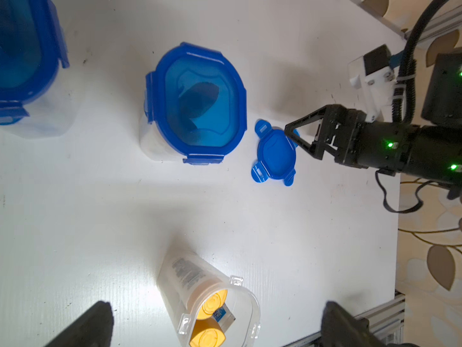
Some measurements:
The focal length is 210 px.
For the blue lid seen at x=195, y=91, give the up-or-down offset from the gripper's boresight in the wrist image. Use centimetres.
Just 8 cm up.
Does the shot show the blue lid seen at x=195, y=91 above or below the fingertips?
The blue lid seen at x=195, y=91 appears above the fingertips in the shot.
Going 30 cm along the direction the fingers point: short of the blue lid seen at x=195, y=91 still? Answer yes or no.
no
